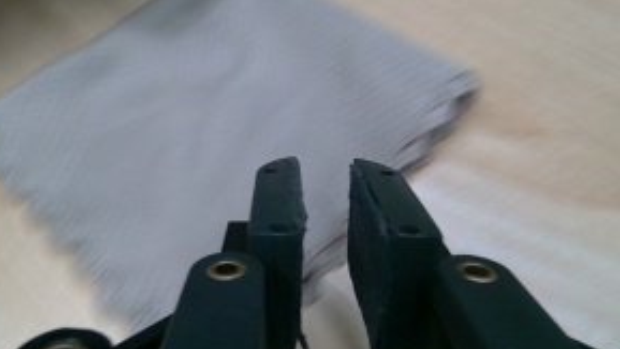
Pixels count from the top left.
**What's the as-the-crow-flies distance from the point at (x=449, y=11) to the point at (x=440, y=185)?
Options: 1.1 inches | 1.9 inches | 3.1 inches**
3.1 inches

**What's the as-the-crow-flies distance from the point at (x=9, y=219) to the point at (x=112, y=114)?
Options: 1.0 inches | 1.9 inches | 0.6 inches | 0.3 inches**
1.9 inches

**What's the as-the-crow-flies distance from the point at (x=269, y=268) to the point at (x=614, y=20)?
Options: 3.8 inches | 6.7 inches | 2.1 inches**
6.7 inches

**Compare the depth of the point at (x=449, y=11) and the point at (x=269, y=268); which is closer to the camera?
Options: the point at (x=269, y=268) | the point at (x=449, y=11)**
the point at (x=269, y=268)

